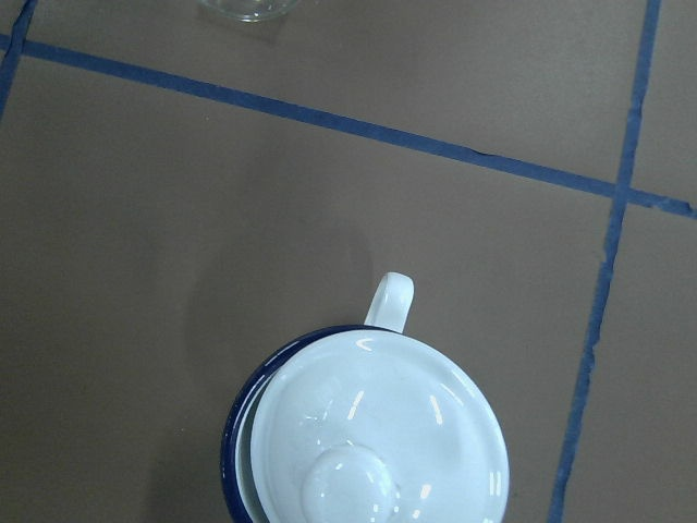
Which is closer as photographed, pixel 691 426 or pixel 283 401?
pixel 283 401

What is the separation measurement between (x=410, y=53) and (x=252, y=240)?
0.158m

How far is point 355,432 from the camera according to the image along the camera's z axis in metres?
0.205

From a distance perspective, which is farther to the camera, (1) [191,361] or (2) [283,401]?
(1) [191,361]

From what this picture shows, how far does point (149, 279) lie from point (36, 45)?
164 mm

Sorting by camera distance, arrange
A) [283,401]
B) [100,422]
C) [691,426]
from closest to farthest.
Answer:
[283,401] < [100,422] < [691,426]

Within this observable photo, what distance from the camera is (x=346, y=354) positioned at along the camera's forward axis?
0.208 metres

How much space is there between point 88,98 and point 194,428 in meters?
0.214

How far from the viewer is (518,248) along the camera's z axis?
32.6 centimetres

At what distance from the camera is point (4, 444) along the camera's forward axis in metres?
0.298

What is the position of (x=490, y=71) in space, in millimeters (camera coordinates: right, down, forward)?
(93, -127, 332)

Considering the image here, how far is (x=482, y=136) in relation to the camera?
0.329 metres

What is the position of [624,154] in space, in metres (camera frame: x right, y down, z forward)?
(0.182, -0.073, 0.334)

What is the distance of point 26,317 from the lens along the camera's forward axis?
0.304 meters

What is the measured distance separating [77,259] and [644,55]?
390 mm

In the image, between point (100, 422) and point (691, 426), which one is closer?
point (100, 422)

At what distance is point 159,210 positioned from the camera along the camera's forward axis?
31.3 centimetres

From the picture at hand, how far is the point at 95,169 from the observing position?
312 millimetres

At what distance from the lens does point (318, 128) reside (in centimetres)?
32.3

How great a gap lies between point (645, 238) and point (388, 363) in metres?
0.224

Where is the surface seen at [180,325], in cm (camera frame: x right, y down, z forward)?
(-10.3, 3.7, 30.9)

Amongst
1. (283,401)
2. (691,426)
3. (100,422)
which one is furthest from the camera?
(691,426)
